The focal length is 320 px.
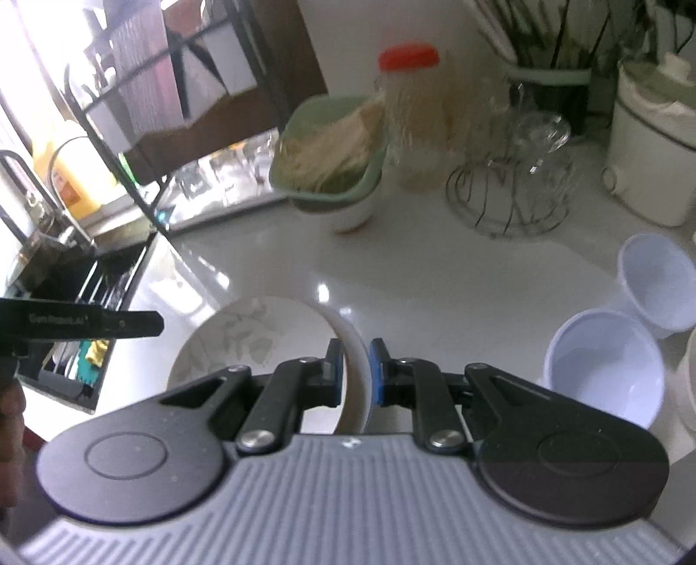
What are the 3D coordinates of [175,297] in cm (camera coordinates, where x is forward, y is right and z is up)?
(41.5, -25.5, -4.2)

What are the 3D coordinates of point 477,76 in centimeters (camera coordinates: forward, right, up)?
(35.4, 17.9, 26.8)

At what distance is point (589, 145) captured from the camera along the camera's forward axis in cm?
38.9

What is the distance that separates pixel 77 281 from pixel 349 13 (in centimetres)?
85.6

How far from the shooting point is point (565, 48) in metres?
0.286

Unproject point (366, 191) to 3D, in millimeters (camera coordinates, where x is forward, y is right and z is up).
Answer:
(323, 18, 81)

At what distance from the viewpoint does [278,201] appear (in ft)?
1.540

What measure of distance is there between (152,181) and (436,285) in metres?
0.517

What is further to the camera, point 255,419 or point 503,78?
point 503,78

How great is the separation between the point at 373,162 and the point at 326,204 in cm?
6.8

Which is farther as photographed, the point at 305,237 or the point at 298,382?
the point at 305,237

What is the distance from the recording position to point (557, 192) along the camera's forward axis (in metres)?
0.266

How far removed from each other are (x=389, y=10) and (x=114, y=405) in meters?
0.704

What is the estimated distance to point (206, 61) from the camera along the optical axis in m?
0.297

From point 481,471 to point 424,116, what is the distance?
0.412 metres

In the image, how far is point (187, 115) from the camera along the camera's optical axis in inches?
14.00

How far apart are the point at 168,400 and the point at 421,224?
351 mm

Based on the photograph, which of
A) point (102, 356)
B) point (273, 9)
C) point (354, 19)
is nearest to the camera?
point (273, 9)

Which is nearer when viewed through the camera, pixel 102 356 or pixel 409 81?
pixel 409 81

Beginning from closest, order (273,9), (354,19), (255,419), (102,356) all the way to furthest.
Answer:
(255,419) → (273,9) → (354,19) → (102,356)

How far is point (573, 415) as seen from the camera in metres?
0.053

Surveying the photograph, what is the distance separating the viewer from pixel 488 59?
35.8 cm

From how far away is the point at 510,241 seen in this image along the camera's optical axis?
1.077 feet
